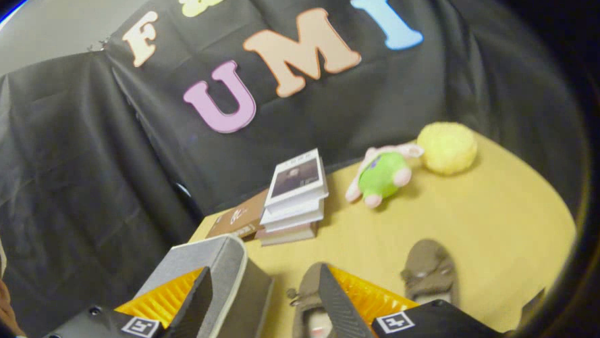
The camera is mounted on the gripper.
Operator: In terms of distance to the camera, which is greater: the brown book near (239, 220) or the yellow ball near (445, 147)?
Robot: The brown book, it's more distant.
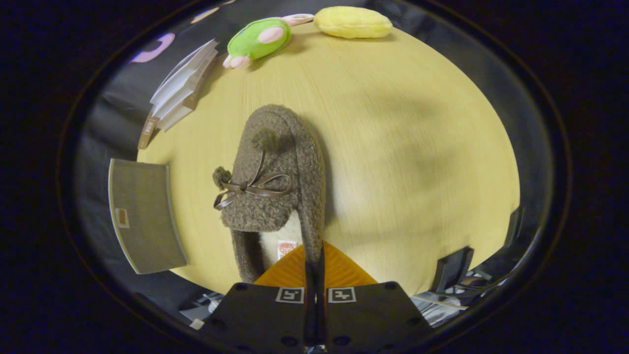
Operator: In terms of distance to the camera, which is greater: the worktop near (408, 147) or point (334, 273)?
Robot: The worktop near (408, 147), it's more distant.
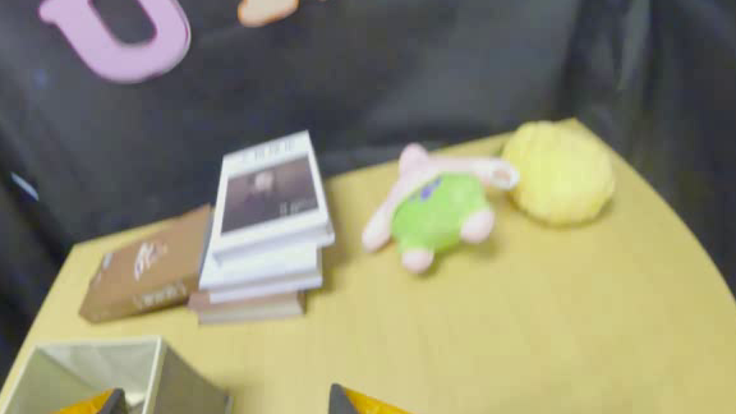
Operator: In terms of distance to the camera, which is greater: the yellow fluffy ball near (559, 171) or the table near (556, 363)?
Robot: The yellow fluffy ball, it's more distant.
